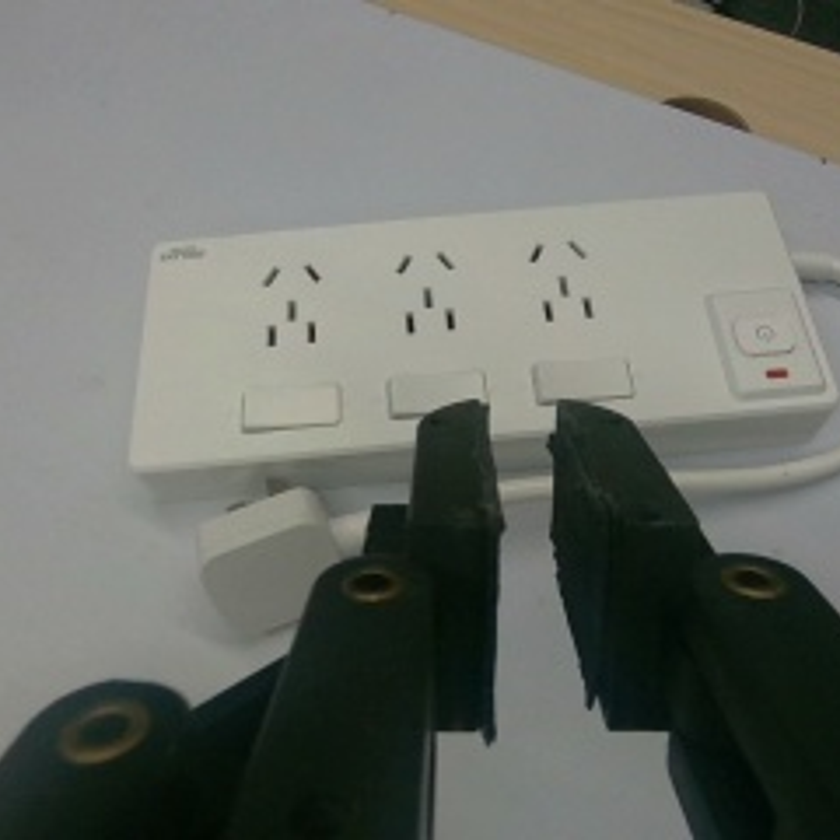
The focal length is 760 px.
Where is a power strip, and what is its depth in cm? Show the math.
Location: (617, 306)
Edges: (141, 371), (807, 316)
Span in the image = √((807 - 141)² + (371 - 316)²) = 668 px
Real span ≈ 20.8 cm
Distance = focal length × real span / span in the image = 760 × 20.8 / 668 = 23.7 cm
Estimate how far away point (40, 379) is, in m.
0.264
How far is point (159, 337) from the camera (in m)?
0.242
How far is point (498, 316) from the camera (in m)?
0.242
